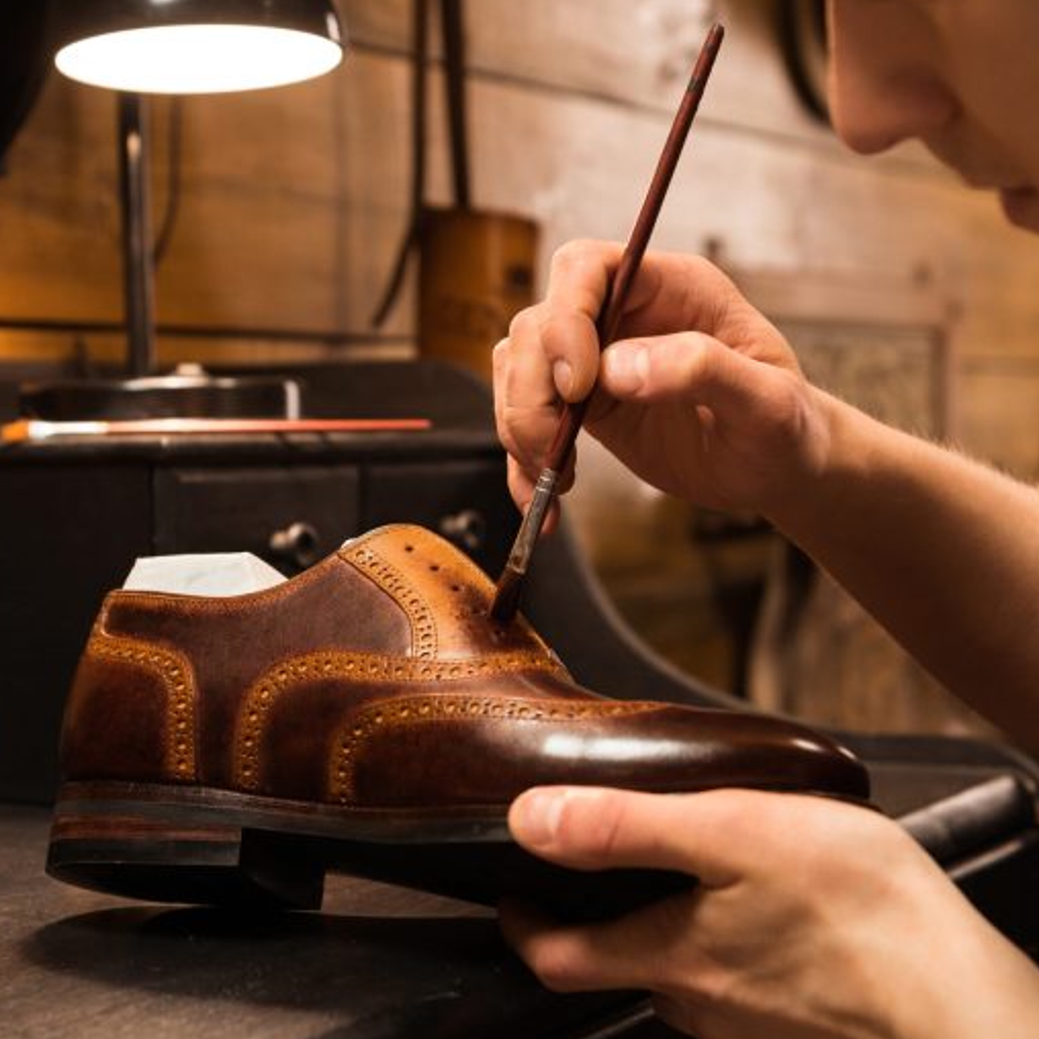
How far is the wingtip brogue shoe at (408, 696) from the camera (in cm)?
80.1
